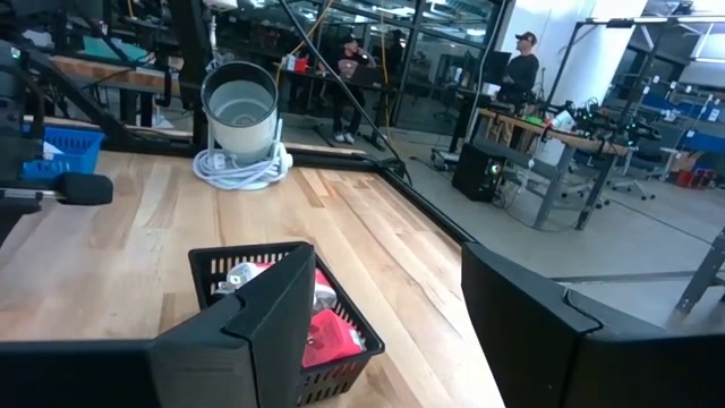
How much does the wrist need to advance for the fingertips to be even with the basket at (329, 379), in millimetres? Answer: around 99 millimetres
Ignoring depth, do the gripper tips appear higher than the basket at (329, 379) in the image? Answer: yes
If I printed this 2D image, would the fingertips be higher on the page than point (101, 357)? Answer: yes
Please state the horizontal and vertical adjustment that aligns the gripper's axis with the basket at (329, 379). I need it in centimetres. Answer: left by 3.3 centimetres, then down by 14.7 centimetres
